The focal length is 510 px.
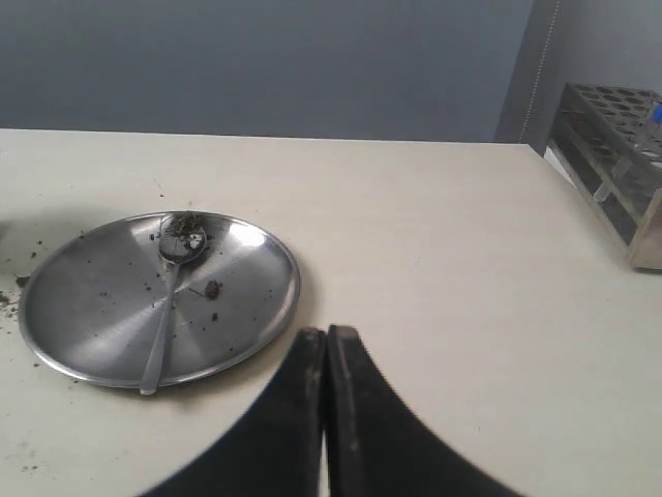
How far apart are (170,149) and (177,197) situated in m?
0.120

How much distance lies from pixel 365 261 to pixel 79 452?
0.857ft

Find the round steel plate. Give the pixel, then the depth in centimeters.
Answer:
(249,300), 40.4 centimeters

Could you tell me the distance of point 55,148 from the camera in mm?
609

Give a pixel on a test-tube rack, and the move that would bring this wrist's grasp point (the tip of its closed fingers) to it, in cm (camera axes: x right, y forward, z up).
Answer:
[610, 167], offset (28.9, 40.7, 9.3)

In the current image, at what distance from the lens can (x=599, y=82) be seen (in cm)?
78.0

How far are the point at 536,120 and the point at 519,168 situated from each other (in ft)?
1.083

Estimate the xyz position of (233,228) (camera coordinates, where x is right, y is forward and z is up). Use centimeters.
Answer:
(-8.7, 46.3, -0.1)

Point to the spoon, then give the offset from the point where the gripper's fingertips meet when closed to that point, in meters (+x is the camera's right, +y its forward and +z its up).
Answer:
(171, 281), offset (-0.126, 0.290, -0.011)

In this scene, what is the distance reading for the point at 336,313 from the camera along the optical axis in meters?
0.402

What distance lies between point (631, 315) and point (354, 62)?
59.0 centimetres

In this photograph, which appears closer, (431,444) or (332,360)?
(431,444)

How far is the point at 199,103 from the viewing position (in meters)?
0.856

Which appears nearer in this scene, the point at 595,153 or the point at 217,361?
the point at 217,361

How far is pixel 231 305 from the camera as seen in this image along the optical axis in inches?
15.68

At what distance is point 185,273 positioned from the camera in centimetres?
42.4

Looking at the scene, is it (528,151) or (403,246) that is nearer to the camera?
(403,246)

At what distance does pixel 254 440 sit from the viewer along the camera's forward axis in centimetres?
7.2

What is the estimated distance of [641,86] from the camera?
699 millimetres

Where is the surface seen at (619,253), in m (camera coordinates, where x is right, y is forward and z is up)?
(0.281, 0.499, -0.025)
